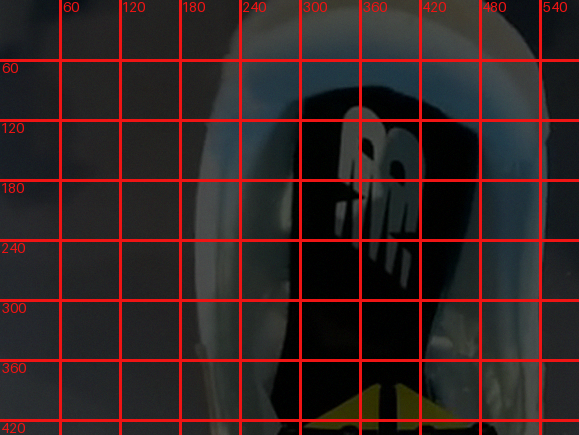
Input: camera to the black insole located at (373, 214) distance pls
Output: 12.3 cm
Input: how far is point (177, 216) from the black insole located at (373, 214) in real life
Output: 10.5 cm
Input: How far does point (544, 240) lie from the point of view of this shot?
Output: 15.3 cm
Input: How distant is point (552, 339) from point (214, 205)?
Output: 18.6 cm
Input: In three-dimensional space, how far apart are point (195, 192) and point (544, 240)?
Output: 16.6 cm
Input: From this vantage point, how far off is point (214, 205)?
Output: 9.0 cm
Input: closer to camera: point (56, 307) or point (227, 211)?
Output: Point (227, 211)
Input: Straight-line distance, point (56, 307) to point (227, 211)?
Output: 21.4 cm
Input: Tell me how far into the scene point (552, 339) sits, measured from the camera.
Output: 16.7 cm
